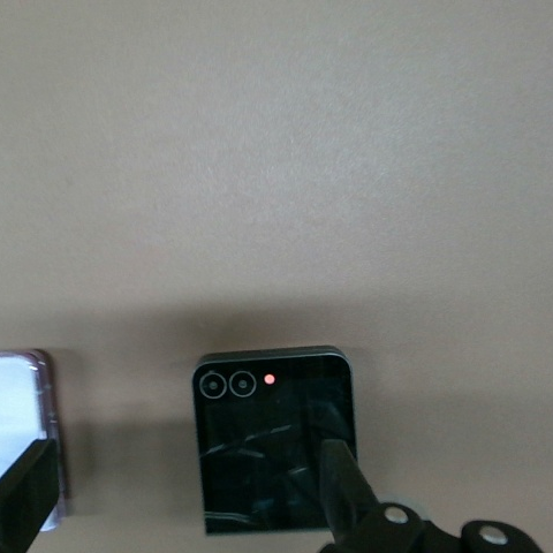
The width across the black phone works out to 70 mm.
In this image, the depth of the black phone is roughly 200 mm.
